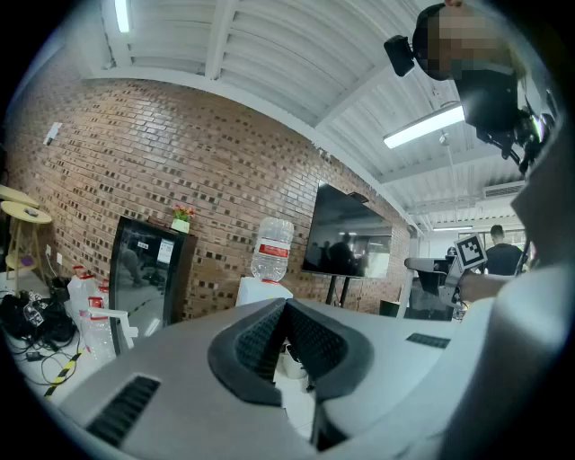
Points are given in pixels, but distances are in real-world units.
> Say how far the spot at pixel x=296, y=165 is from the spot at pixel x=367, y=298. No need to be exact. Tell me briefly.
Roughly 2.5m in a straight line.
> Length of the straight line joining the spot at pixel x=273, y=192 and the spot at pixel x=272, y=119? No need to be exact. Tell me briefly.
About 0.9m apart.
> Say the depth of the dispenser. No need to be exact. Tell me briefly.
About 0.8m from the camera.
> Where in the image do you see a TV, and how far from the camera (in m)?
x=345, y=243, 1.2m
